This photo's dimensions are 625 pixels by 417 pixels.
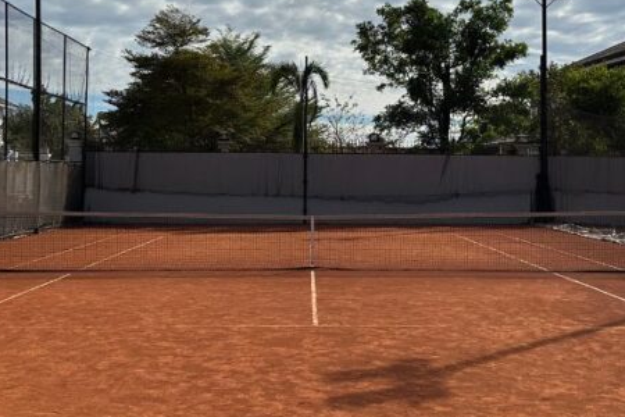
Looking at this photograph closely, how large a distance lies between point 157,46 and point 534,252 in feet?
92.2

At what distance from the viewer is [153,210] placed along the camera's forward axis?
3082cm

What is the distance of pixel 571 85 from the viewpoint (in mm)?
46752

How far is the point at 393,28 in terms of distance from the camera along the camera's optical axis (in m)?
38.9

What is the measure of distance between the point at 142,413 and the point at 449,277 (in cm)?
955

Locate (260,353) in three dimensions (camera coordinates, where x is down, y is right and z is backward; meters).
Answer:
(1.45, -0.53, -8.38)

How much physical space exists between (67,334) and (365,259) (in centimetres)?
967

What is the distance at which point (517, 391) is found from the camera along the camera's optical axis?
6.99 m

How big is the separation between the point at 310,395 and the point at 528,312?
5254mm

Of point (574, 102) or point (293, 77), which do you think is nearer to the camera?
point (293, 77)

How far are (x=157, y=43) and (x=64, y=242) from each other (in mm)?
22411

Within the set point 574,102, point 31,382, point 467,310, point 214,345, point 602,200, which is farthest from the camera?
point 574,102

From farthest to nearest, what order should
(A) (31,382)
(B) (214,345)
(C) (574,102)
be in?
(C) (574,102) > (B) (214,345) > (A) (31,382)

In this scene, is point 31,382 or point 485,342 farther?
point 485,342

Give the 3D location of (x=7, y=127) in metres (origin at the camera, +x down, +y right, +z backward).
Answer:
(-2.28, -8.51, -23.02)

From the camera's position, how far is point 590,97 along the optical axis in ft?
152

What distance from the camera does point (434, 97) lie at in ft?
127

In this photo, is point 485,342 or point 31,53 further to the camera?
point 31,53

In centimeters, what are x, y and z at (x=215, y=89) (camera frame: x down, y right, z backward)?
(-552, -448, -3839)

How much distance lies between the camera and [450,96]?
3828 centimetres

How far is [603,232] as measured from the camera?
987 inches

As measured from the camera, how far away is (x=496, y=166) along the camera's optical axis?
30788mm

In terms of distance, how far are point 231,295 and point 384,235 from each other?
12868 mm
